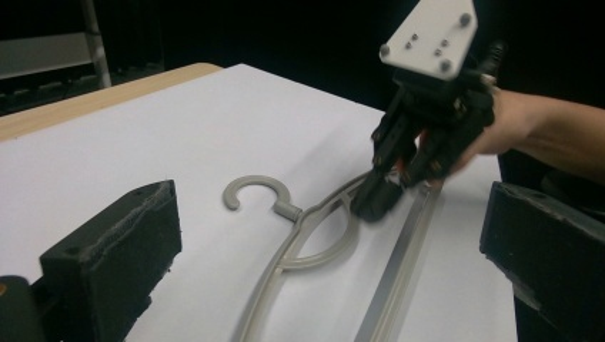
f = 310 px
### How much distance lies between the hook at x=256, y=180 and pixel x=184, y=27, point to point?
138.9 cm

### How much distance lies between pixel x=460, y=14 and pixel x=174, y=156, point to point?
30.5 cm

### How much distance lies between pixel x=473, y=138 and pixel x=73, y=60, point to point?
189.4 cm

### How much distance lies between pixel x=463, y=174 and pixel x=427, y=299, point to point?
22.1 cm

